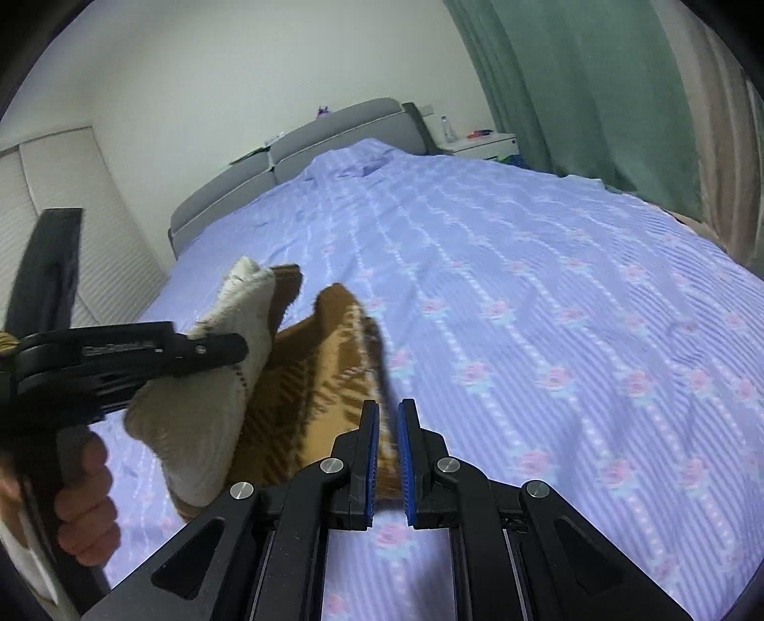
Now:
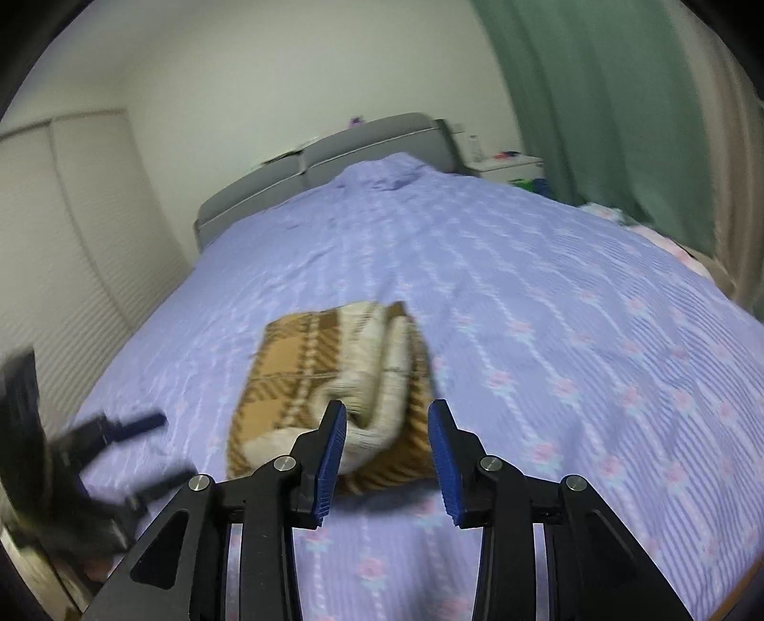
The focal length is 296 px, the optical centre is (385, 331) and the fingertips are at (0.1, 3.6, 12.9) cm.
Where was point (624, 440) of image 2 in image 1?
[633, 437]
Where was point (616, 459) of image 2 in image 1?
[625, 463]
